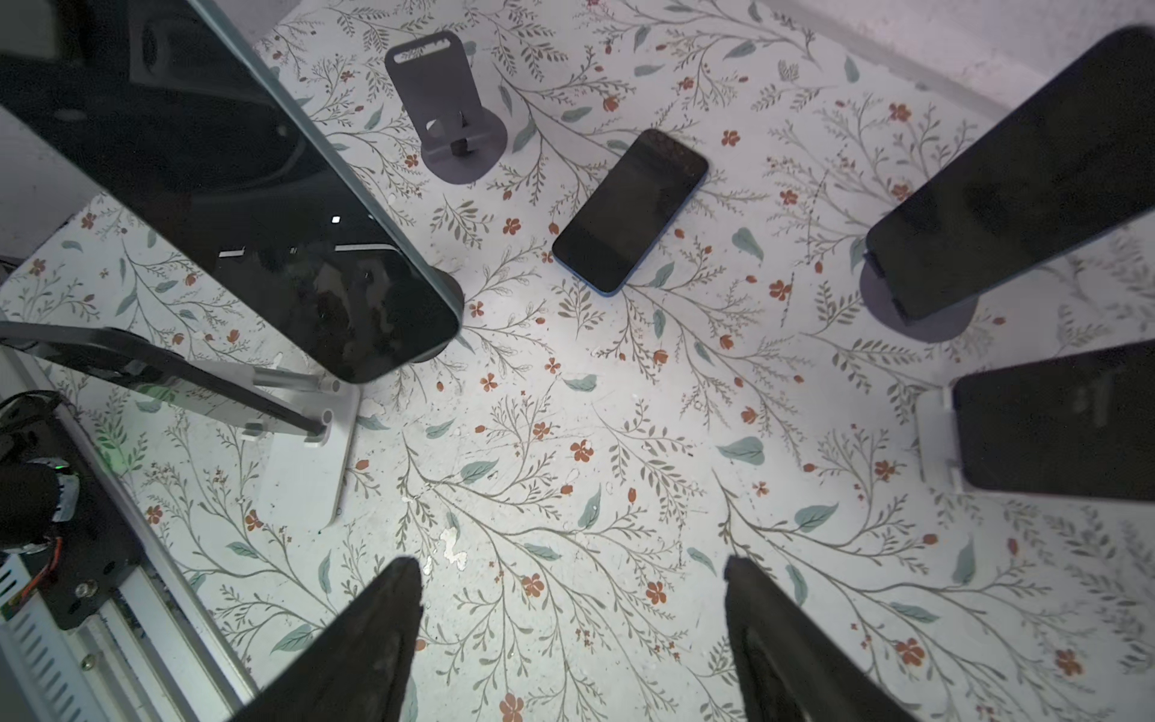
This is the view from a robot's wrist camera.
- How wide is the phone at (623, 219) from the gripper's point of view?
- 7.1cm
- Is the grey stand at (463, 133)'s width under 8cm?
- yes
- how long the phone at (623, 219) in real life
- 14.5cm
